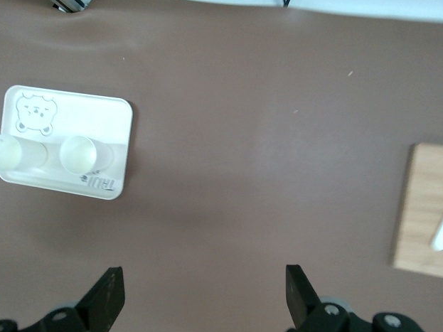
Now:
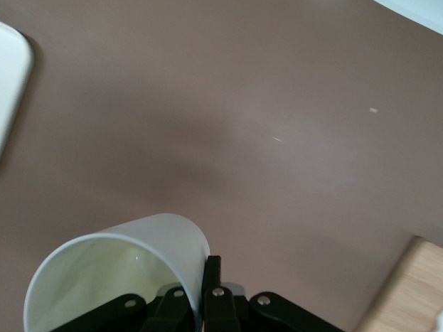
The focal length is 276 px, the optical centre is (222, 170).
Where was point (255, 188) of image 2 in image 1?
[292, 146]
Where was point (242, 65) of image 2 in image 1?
[259, 74]
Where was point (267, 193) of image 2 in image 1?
[301, 147]
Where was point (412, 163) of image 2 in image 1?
[389, 98]
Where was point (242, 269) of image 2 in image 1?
[302, 204]
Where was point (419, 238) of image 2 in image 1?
[414, 144]
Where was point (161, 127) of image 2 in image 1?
[221, 128]
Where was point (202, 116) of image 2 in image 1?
[244, 113]
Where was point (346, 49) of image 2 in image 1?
[320, 44]
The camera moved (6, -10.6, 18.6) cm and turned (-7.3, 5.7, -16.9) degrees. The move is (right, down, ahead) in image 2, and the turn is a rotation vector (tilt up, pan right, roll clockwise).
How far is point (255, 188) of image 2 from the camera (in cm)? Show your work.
Match in image 1: (292, 146)
Lens distortion: small
Corrected for the turn = (292, 146) rotated by (7.3, -5.7, 16.9) degrees = (274, 129)
Parallax in y = 129 - 188 = -59 px
Pixels from centre = 129 - 170 = -41 px
Depth = (focal length * move down - pixels from centre * move ahead) / parallax = (276 * (-10.6) - (-41) * 18.6) / (-59) = (-2925.6 - (-762.6)) / (-59) = -2163 / (-59) = 36.7 cm
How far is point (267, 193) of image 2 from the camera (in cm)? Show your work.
Match in image 1: (301, 147)
Lens distortion: small
Corrected for the turn = (301, 147) rotated by (7.3, -5.7, 16.9) degrees = (282, 132)
Parallax in y = 132 - 193 = -61 px
Pixels from centre = 132 - 170 = -38 px
Depth = (focal length * move down - pixels from centre * move ahead) / parallax = (276 * (-10.6) - (-38) * 18.6) / (-61) = (-2925.6 - (-706.8)) / (-61) = -2218.8 / (-61) = 36.4 cm
